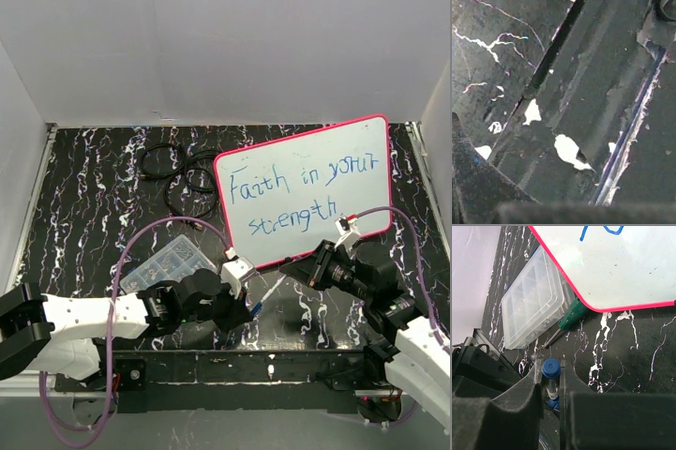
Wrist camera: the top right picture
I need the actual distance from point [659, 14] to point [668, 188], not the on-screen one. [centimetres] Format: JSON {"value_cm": 10.4}
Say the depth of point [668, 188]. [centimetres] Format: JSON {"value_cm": 30.0}
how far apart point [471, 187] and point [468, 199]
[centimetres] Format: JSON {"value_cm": 0.6}
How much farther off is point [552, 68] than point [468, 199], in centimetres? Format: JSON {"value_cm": 17.4}
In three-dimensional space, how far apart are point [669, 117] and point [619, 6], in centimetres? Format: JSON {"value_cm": 7.3}
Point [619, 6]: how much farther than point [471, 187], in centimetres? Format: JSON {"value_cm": 19.7}
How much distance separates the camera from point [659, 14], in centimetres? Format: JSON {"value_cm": 29.8}
